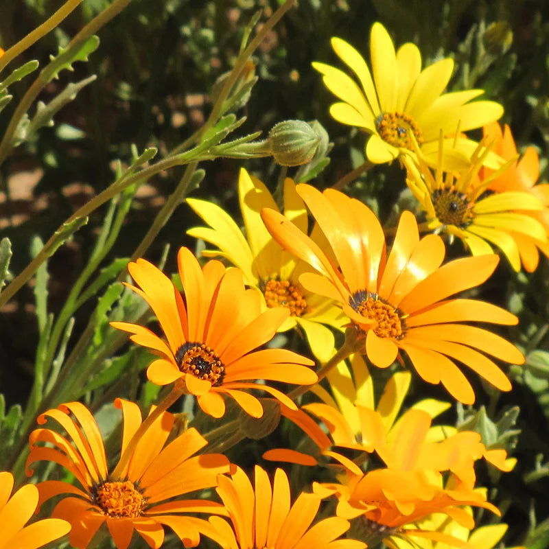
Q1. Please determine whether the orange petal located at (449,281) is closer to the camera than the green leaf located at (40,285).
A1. Yes.

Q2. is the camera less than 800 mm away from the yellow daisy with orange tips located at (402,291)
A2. Yes.

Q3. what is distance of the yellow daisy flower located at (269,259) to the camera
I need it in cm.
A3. It's 38.6 cm away.

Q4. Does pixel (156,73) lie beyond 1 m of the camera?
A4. No.

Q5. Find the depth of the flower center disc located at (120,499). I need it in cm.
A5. Roughly 32.2 cm.

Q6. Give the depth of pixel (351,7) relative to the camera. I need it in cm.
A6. I'd say 52.1 cm.

